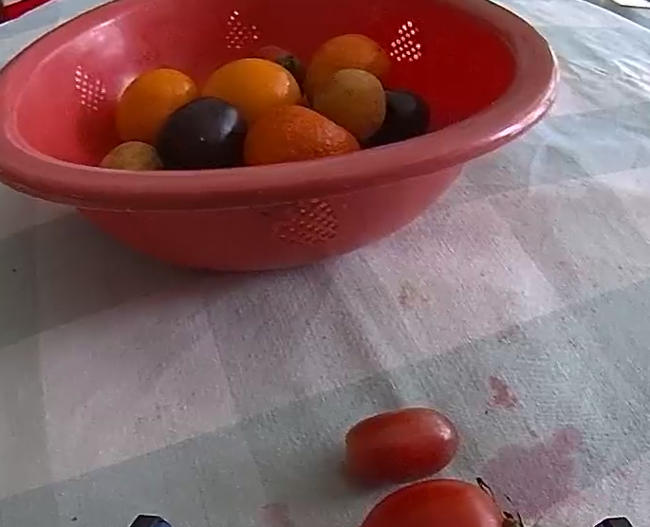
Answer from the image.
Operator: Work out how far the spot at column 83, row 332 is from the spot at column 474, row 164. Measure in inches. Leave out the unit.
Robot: 6.2
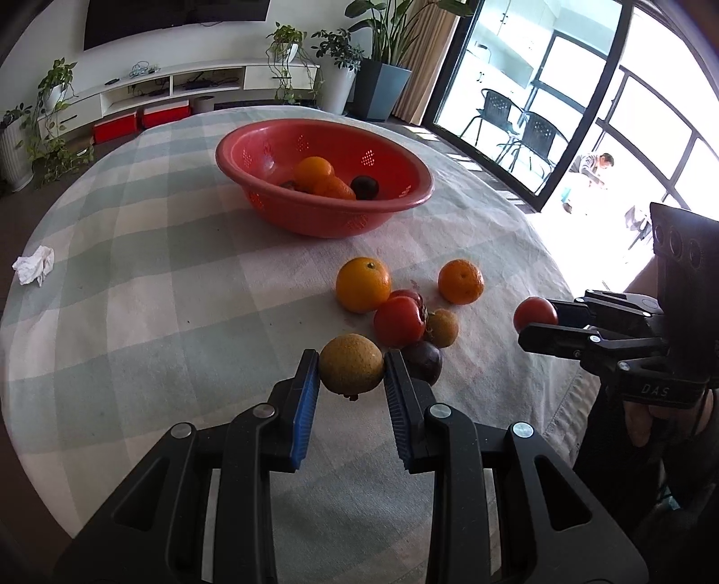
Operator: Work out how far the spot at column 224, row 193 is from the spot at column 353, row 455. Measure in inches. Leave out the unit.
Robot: 9.9
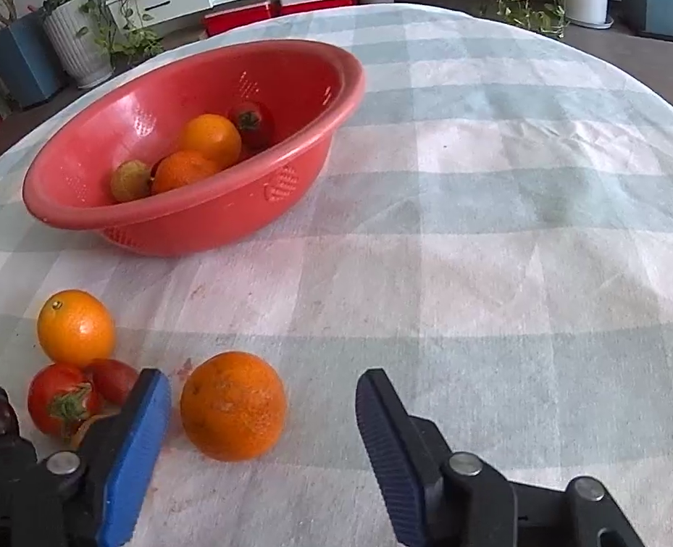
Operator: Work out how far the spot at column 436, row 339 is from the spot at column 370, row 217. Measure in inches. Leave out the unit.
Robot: 3.0
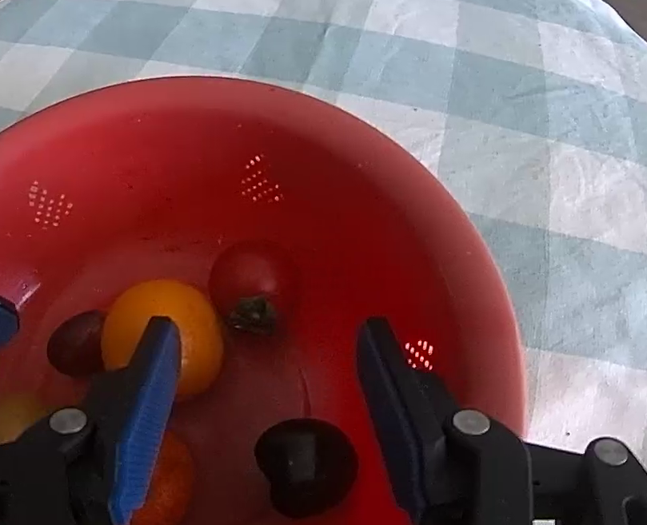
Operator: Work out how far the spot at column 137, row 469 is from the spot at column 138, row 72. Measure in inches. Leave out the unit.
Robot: 8.8
